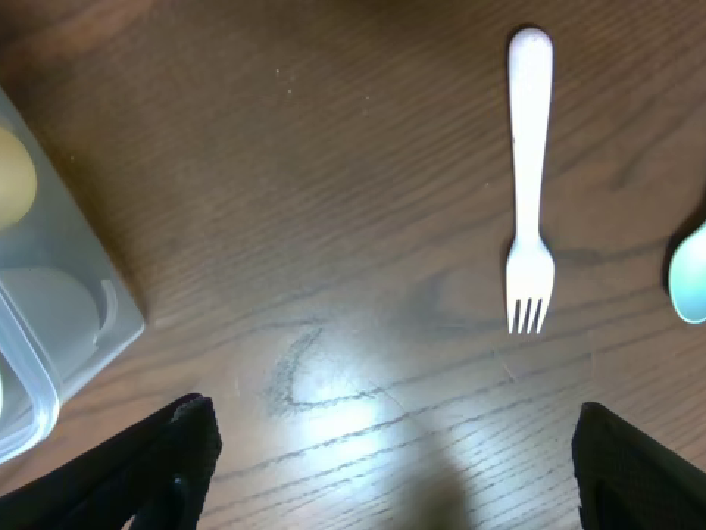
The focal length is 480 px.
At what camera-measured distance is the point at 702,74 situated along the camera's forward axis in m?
0.23

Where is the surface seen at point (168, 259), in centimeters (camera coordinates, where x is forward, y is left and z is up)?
(27.0, 10.1, 0.3)

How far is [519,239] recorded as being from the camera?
0.820ft

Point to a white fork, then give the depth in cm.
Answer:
(528, 175), 24.4 cm

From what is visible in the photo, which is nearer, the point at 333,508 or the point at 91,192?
the point at 91,192

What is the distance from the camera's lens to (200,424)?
0.09 metres

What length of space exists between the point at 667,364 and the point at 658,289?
0.05 metres

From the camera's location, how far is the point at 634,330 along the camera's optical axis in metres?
0.26

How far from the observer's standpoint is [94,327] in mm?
249

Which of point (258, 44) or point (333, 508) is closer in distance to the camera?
point (258, 44)

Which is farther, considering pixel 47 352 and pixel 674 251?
pixel 674 251

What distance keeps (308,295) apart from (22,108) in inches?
6.96

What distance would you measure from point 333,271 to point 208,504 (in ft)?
0.55

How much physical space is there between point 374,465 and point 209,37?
25.5cm

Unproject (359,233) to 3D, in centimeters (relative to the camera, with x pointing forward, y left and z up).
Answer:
(26.0, -0.4, 1.7)

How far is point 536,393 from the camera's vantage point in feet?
0.89

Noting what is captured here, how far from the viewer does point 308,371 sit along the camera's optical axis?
278mm

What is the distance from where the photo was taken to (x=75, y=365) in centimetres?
21.3
